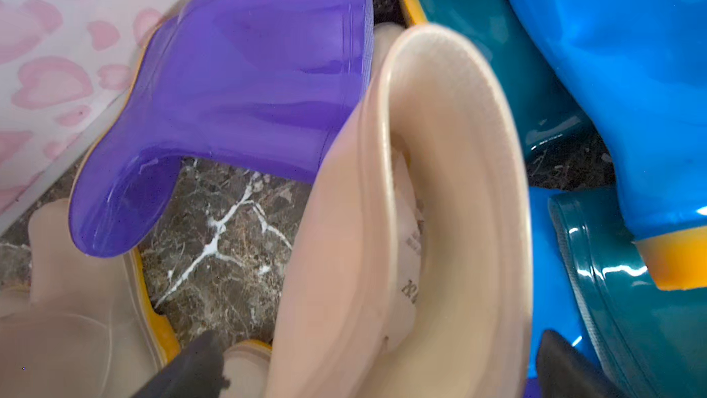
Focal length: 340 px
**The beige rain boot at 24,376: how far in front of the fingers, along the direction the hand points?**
Looks like 9.1 cm.

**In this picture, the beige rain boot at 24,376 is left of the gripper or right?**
left

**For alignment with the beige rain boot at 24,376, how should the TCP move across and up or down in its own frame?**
Move 25.9 cm left and 16.0 cm down.

